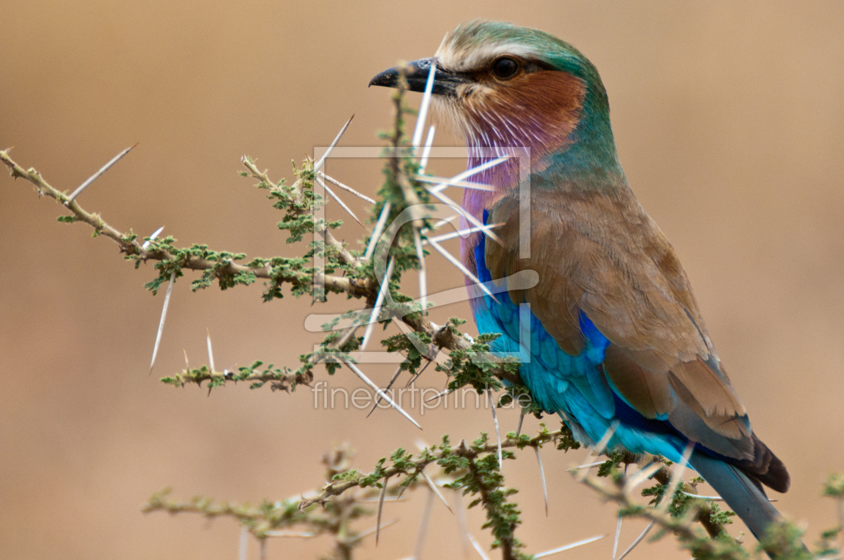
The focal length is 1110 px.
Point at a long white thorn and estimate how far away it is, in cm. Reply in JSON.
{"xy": [162, 319], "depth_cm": 43.6}
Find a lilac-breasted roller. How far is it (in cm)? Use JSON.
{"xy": [590, 265], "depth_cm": 51.8}
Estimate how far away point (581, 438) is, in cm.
52.1
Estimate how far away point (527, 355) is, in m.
0.526
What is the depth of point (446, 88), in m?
0.582
